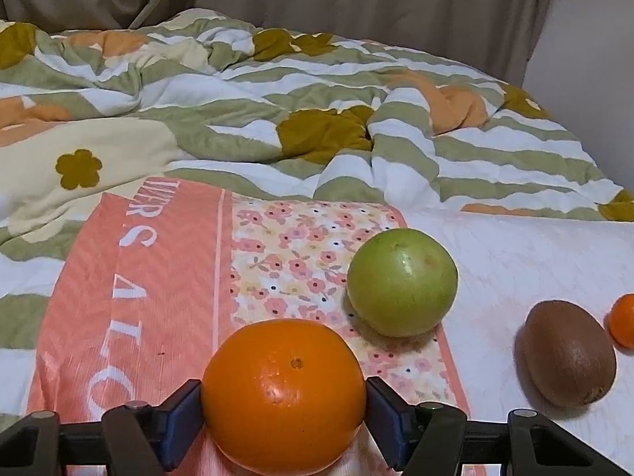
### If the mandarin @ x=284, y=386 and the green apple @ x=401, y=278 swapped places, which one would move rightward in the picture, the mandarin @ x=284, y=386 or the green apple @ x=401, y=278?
the mandarin

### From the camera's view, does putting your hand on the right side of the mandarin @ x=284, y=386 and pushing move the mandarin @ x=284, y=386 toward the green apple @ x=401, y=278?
no

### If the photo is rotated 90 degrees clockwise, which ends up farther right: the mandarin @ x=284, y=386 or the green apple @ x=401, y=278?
the green apple

